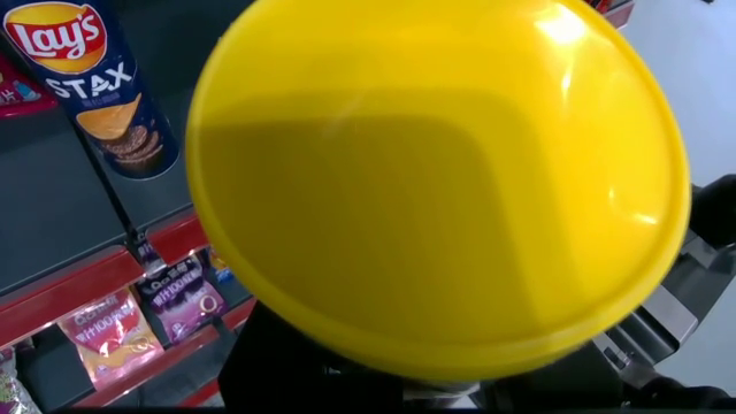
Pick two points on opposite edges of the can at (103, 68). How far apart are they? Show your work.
True span ≈ 6.2 cm
Edges: (61, 102), (129, 49)
Span in the image = √((129 − 61)² + (102 − 49)²) = 86 px
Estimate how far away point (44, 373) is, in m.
0.620
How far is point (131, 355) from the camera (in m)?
0.653
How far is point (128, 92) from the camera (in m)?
0.279
